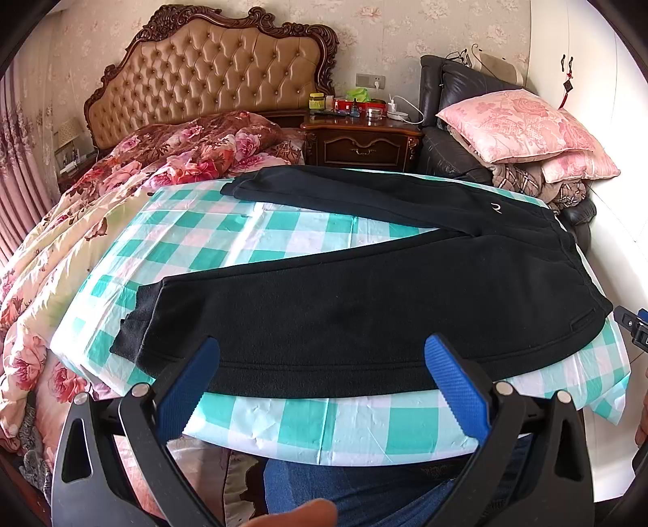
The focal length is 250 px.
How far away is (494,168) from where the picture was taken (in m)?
0.686

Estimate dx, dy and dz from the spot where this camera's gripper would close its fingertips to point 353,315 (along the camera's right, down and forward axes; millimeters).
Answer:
(38, 27, 182)

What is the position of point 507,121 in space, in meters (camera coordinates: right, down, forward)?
(0.678, -0.532, 0.612)

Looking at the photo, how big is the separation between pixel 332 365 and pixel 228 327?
144 millimetres

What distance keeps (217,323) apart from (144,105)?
1.922 m

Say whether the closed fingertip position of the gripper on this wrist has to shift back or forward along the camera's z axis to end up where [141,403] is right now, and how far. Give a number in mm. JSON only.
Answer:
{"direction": "back", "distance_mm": 74}

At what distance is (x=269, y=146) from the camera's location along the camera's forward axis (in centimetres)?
109.4

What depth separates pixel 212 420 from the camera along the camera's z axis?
0.229 meters

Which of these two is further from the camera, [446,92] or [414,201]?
[446,92]

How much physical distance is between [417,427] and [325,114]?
4.461 feet

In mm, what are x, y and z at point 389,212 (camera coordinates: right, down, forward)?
(122, -100, 443)

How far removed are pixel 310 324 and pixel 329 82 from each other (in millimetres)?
1447

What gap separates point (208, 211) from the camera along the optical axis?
1.743 ft

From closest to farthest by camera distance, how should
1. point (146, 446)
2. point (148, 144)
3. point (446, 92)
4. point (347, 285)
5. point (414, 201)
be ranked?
point (146, 446), point (347, 285), point (414, 201), point (446, 92), point (148, 144)

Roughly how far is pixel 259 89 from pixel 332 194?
4.044 feet

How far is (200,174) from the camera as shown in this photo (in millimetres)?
769

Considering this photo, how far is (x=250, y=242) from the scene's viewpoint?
1.440 feet

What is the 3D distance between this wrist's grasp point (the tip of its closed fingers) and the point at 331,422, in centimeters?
16.4

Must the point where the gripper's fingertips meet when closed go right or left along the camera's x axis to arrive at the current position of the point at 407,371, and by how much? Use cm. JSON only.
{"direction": "right", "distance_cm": 9.5}

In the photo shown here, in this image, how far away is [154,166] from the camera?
864 mm

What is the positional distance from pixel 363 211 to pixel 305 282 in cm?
19.3

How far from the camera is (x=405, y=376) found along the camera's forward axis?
25.2cm

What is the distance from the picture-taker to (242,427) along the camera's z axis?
0.742 ft

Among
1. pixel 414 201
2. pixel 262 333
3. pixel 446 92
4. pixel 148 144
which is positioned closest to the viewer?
pixel 262 333

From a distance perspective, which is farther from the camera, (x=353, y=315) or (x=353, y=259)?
(x=353, y=259)

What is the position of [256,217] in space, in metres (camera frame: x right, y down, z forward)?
(-0.137, -0.100, 0.492)
